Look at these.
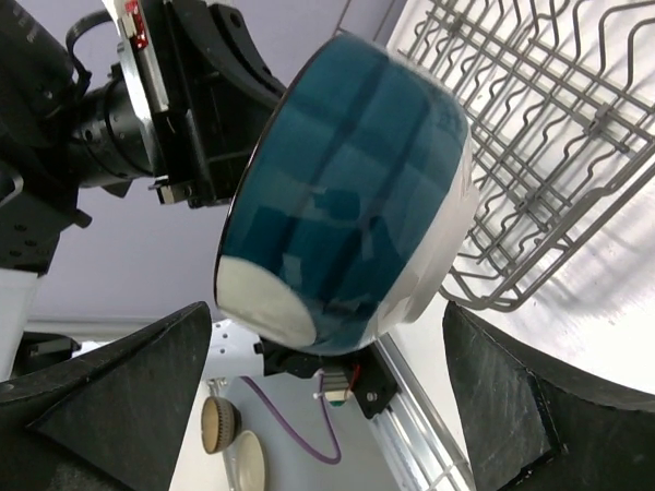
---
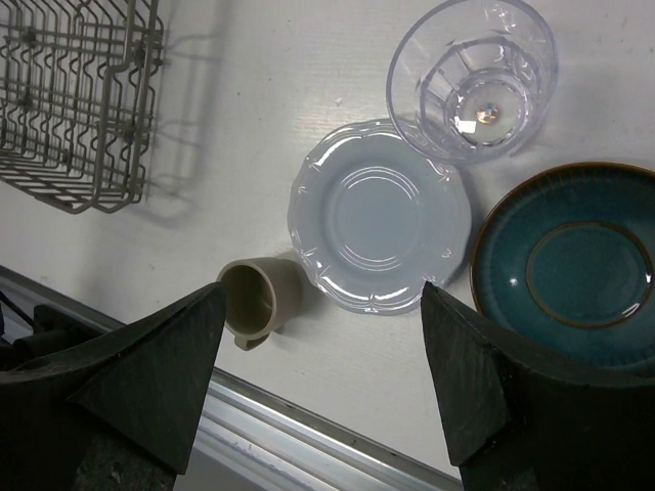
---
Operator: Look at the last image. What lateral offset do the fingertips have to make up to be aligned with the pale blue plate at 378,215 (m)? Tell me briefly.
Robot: Just about 0.039m right.
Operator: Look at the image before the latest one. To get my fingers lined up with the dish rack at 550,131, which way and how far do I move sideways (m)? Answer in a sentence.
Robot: It comes to 0.192m right.
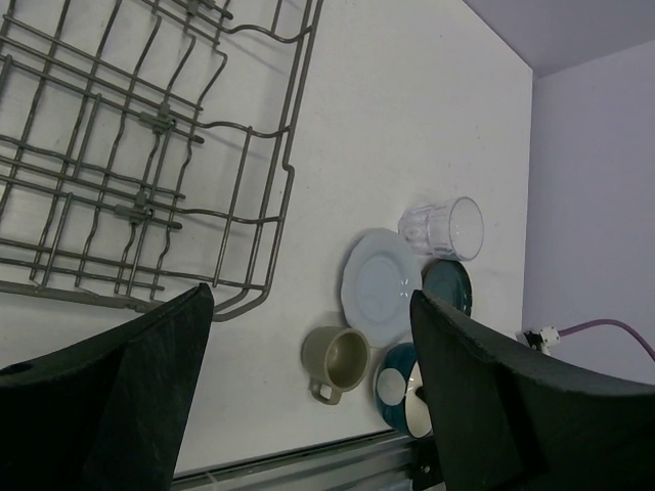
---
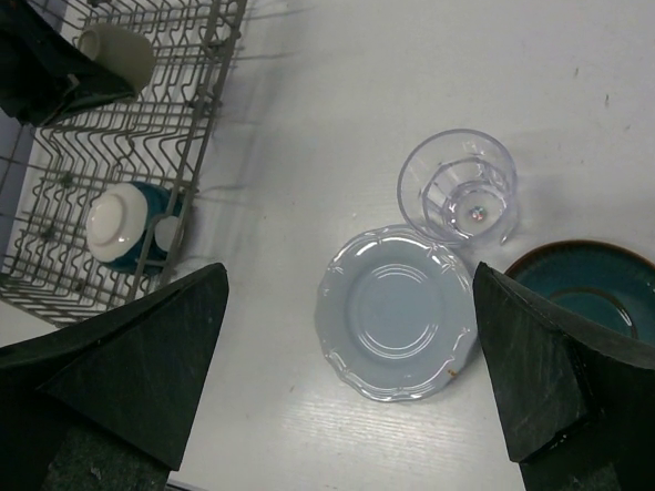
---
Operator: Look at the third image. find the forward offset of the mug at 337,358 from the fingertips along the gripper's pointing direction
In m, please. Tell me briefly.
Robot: Estimated 0.118m.
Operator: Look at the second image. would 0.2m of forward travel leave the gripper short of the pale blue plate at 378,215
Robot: No.
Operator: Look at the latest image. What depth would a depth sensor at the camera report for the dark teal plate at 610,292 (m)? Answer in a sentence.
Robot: It's roughly 0.318m from the lens.
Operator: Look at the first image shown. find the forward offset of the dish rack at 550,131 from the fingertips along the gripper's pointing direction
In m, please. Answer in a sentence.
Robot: That'd be 0.253m.
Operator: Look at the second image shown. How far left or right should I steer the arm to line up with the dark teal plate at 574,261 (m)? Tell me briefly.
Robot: Approximately 0.159m right.
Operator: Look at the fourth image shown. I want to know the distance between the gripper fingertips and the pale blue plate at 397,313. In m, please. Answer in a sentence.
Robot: That's about 0.250m.
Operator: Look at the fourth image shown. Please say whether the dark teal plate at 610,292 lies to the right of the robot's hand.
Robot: Yes.
